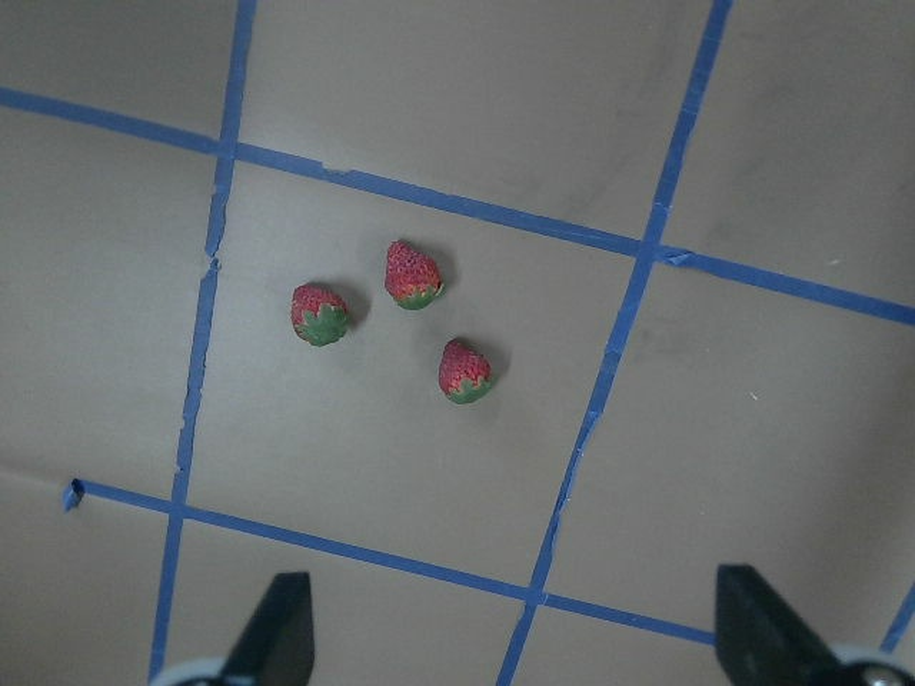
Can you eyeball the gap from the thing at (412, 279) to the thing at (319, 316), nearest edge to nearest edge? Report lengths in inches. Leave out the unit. 1
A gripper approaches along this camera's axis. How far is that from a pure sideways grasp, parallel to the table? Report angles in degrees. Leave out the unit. 74
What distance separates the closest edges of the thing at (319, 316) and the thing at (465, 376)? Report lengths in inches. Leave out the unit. 2
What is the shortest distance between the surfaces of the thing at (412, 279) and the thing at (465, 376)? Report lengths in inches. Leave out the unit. 1
